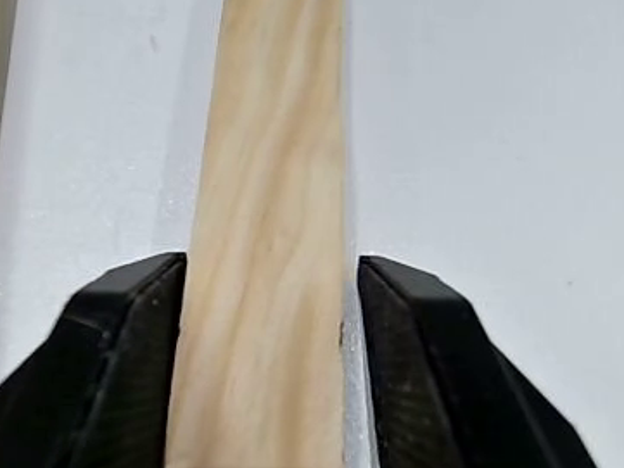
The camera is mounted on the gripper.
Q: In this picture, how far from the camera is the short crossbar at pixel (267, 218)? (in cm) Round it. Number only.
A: 9
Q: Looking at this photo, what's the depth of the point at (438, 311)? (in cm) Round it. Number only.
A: 7
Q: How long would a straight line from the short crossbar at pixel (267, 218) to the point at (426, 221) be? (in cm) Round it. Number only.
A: 4
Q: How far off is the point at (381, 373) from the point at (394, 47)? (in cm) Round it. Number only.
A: 8
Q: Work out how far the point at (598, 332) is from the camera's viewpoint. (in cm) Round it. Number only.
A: 11
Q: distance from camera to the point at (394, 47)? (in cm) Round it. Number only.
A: 13
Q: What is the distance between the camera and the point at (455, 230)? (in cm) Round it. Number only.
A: 11
